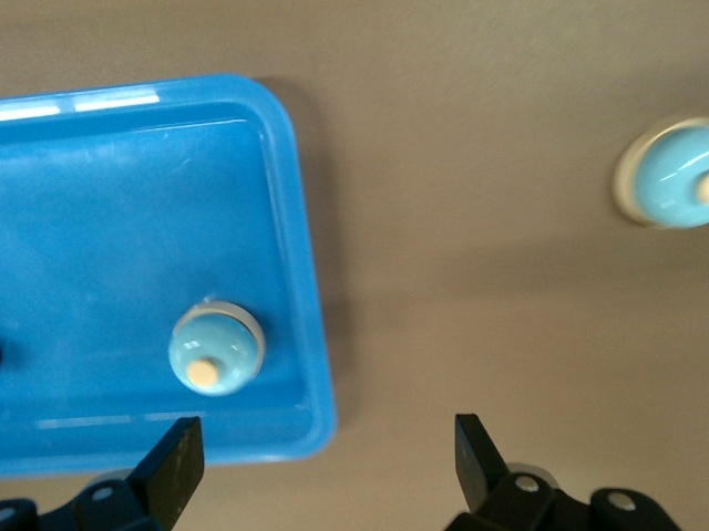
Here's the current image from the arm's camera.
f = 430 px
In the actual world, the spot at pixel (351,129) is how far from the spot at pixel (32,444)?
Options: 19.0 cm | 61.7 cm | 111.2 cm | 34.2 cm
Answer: 34.2 cm
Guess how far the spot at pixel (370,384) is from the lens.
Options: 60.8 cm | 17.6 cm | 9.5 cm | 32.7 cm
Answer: 32.7 cm
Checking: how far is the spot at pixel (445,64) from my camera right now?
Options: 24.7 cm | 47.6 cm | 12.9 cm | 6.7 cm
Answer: 24.7 cm
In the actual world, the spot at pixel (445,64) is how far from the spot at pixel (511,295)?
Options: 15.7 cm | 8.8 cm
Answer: 15.7 cm
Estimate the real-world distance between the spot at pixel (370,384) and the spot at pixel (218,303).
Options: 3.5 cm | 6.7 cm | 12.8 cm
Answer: 12.8 cm
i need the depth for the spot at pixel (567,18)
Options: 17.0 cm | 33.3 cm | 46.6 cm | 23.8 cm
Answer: 23.8 cm
